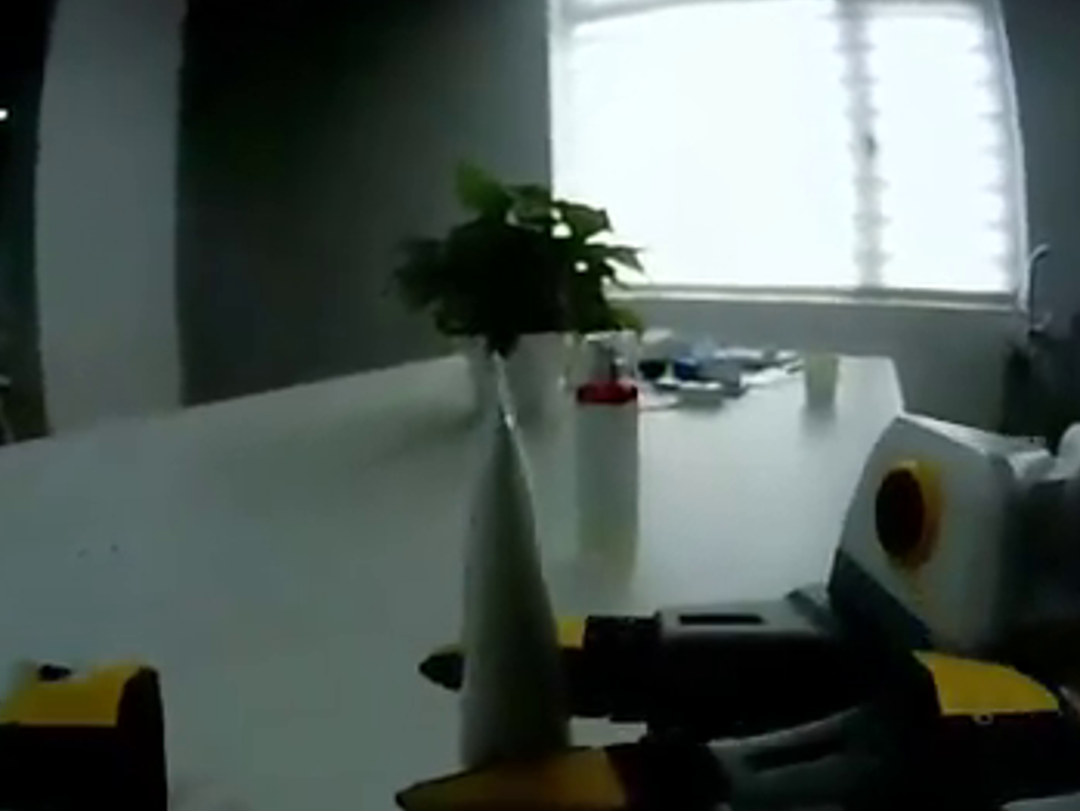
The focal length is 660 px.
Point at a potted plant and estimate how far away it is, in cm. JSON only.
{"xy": [518, 286], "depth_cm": 90.0}
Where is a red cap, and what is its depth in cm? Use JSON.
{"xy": [608, 394], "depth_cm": 45.5}
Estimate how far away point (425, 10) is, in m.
2.617
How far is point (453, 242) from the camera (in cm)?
91.1
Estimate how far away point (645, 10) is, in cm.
221.5
